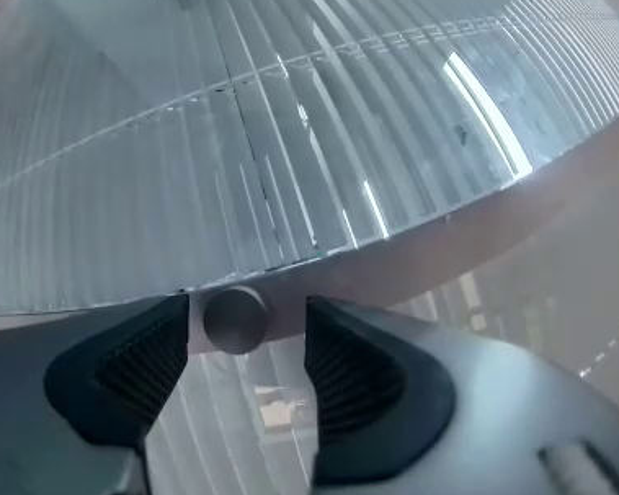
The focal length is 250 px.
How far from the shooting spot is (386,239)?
12.9cm

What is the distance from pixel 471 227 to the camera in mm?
131

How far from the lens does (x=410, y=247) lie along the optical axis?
0.422 feet

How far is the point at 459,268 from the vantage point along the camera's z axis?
0.128 m

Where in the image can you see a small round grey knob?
(232,321)

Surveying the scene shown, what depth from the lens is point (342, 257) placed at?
0.418 feet

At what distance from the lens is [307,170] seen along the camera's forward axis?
152mm

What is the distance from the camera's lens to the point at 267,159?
0.153 m
